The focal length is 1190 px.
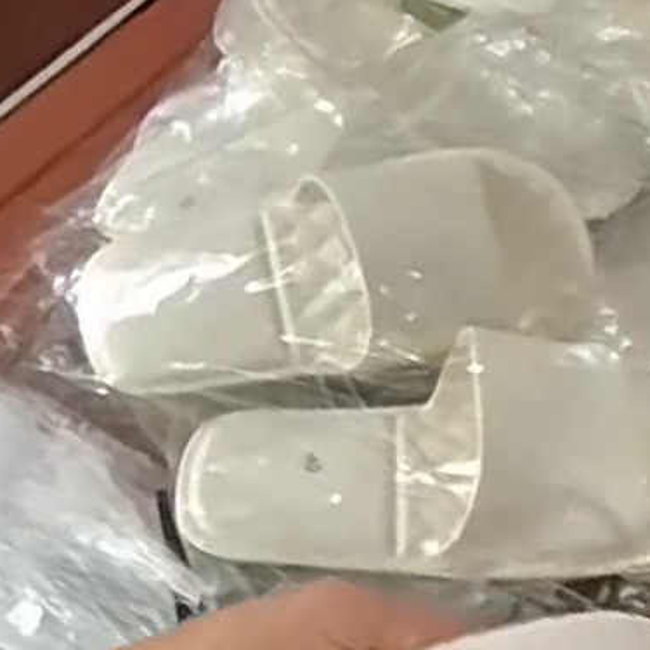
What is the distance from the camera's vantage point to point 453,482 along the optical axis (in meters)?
0.484

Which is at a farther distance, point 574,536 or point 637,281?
point 637,281

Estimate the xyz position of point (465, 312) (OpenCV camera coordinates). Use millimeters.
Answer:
(61, -5, 516)

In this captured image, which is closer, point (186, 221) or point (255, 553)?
point (255, 553)

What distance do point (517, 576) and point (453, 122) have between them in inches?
10.15

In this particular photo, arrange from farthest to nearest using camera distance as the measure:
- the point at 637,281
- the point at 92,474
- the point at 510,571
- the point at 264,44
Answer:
the point at 264,44 > the point at 637,281 > the point at 92,474 > the point at 510,571

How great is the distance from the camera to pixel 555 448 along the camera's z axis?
1.546 ft

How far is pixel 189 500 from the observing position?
0.508m

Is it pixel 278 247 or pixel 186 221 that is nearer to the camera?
pixel 278 247

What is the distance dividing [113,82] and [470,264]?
359 millimetres

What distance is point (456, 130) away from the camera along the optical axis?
623 mm

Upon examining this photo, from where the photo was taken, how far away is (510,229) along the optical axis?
21.24 inches

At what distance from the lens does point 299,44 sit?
661mm

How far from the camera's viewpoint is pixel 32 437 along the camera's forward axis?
537 millimetres

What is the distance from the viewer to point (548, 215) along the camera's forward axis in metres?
0.549

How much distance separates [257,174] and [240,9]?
3.83 inches

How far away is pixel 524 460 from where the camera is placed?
468 mm

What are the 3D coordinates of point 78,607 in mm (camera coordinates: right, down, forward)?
(-104, 119, 503)

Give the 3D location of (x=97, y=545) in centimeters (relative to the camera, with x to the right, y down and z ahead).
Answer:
(-9.6, 9.3, 50.5)

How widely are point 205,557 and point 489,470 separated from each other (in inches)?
4.71

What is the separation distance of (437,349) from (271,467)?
8.9 centimetres

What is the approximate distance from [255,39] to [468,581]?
34.1 centimetres

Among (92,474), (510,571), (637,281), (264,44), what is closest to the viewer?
(510,571)
